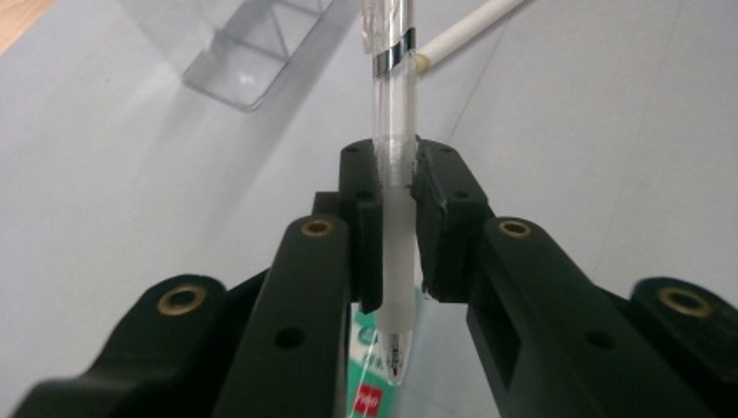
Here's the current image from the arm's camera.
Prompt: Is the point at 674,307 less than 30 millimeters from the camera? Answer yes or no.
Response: No

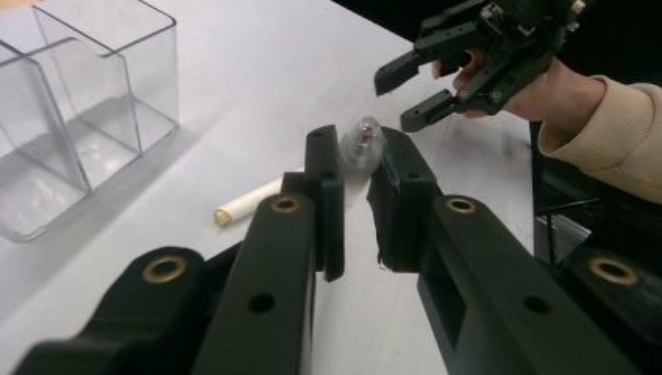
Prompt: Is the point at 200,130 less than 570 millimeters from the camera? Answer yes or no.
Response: Yes

